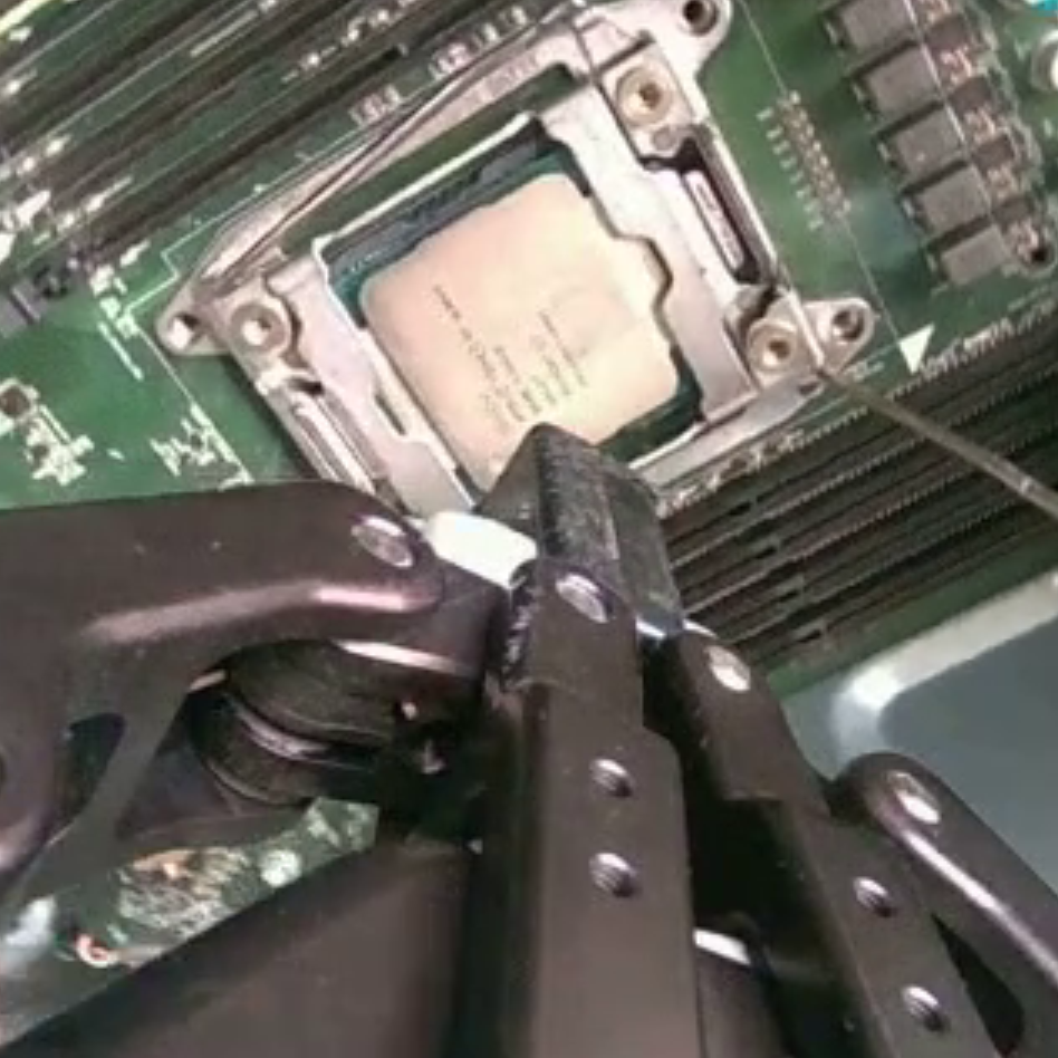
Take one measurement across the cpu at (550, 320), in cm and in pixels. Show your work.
Actual size ≈ 4.4 cm
Edge pixels: (416, 397), (654, 261)
Size in the image = √((654 - 416)² + (397 - 261)²) = 274 px
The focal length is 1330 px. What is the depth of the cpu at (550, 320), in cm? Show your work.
Distance from the camera = focal length · actual size / size in the image = 1330 · 4.4 / 274 = 21.4 cm
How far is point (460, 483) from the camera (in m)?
0.229
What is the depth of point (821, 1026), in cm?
8.3
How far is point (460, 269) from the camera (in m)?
0.210
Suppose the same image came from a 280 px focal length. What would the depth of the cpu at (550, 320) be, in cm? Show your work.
Distance from the camera = focal length · actual size / size in the image = 280 · 4.4 / 274 = 4.5 cm
